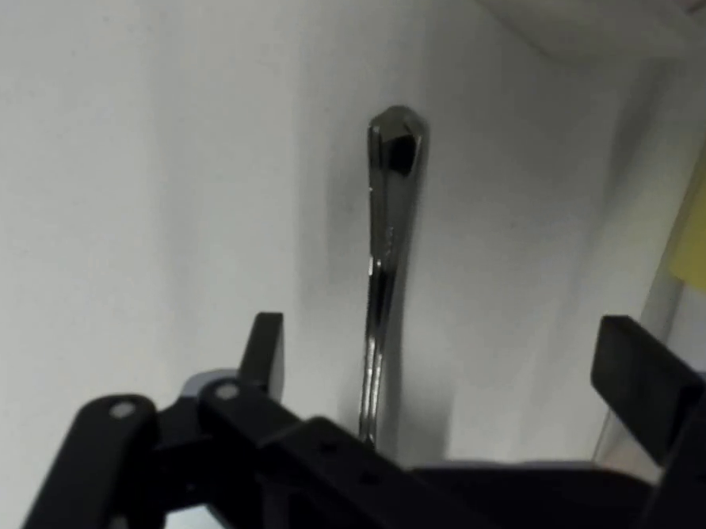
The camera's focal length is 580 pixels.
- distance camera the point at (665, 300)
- approximately 229 mm
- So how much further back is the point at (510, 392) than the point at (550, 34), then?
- approximately 62 mm
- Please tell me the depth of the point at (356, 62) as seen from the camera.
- approximately 184 mm
